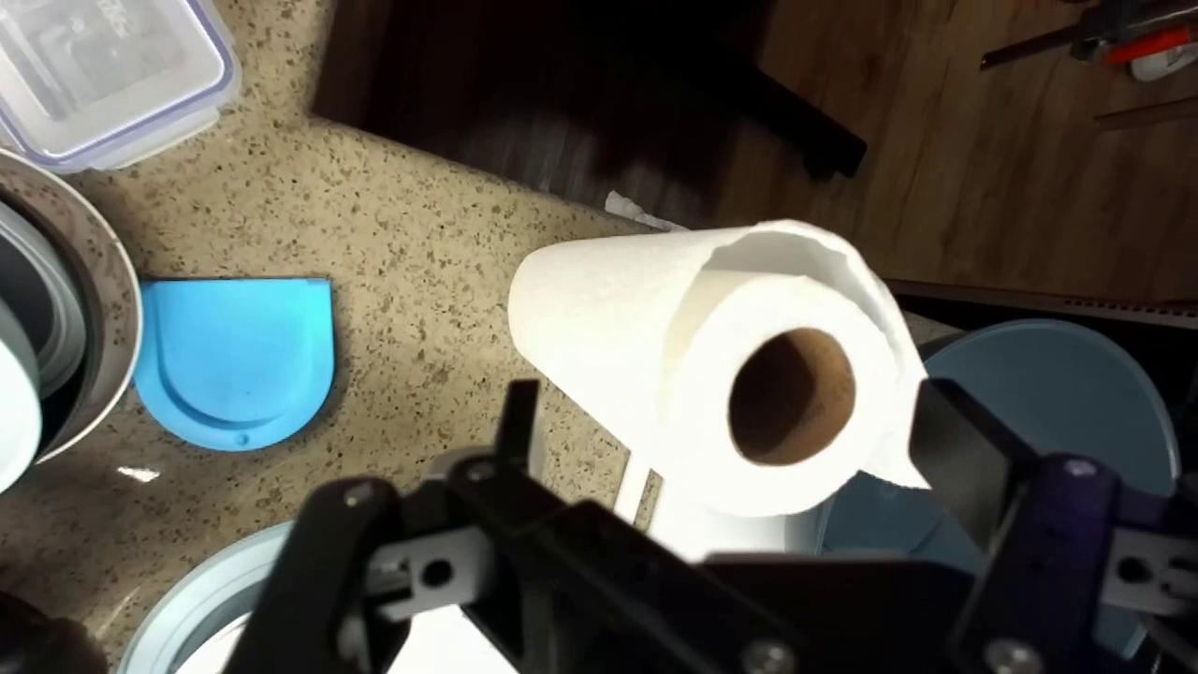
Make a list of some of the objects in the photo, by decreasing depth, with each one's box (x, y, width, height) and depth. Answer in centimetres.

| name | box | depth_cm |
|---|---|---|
| blue-gray plastic bin | [815, 320, 364, 338] | 48.2 |
| blue plastic scraper | [134, 279, 201, 172] | 41.2 |
| clear plastic container | [0, 0, 241, 173] | 33.1 |
| white paper towel roll | [508, 221, 418, 296] | 21.6 |

